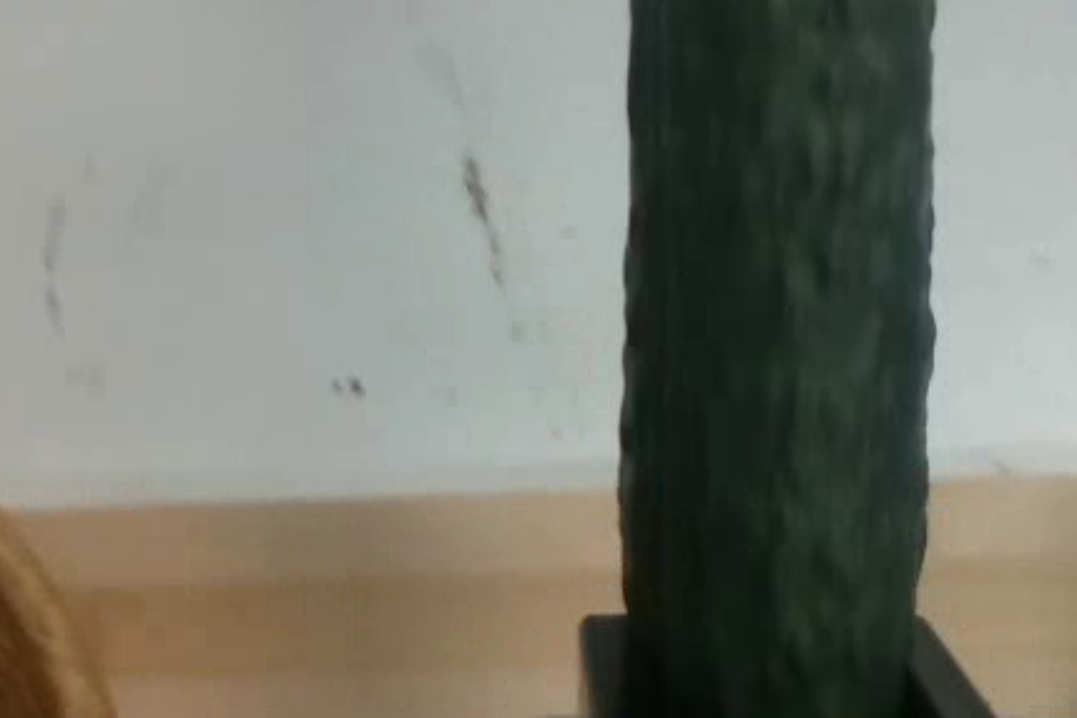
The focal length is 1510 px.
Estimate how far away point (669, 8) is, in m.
0.153
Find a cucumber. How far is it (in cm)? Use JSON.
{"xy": [776, 262], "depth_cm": 14.7}
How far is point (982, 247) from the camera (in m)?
0.392
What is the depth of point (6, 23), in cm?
42.9
